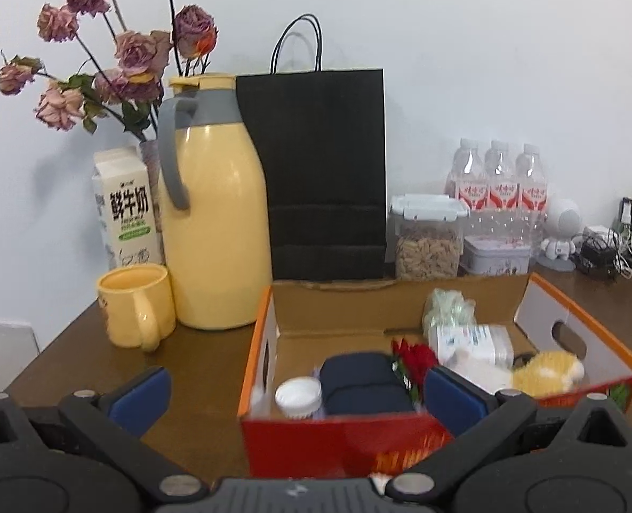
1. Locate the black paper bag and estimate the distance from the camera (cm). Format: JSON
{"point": [322, 166], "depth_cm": 57.7}
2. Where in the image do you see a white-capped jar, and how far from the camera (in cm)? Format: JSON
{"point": [298, 395], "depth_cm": 32.8}
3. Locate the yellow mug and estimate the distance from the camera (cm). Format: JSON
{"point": [136, 307], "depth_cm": 40.8}
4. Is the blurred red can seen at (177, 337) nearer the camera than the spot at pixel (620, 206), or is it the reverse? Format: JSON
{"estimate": null}
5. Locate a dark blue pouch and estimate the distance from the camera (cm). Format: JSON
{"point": [362, 384], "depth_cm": 32.2}
